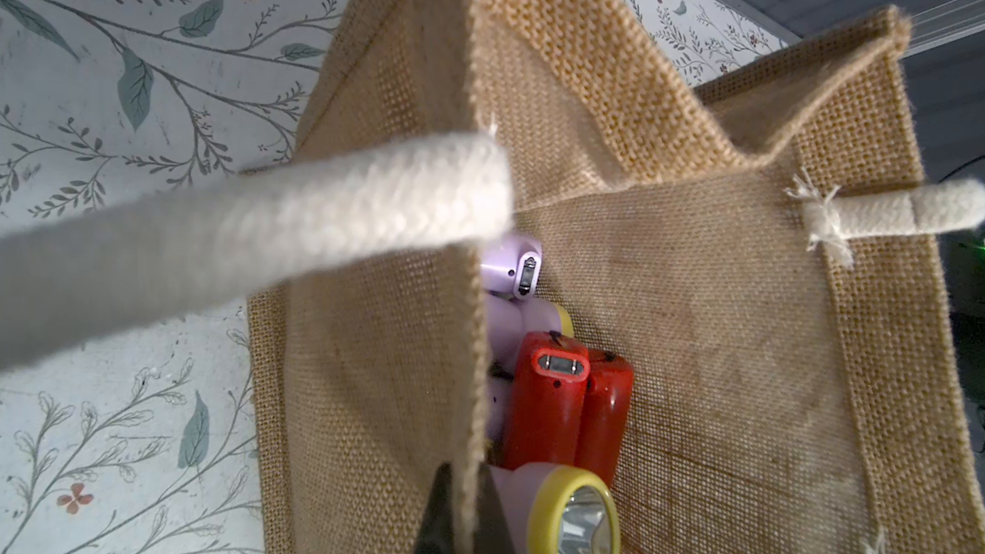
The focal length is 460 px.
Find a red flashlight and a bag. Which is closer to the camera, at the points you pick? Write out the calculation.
Red flashlight: at (552, 367), depth: about 23.1 cm
Bag: at (797, 452), depth: about 19.4 cm
Depths: 19.4 < 23.1
Answer: bag
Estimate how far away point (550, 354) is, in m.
0.23
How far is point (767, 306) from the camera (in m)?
0.20
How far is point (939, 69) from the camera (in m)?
0.62
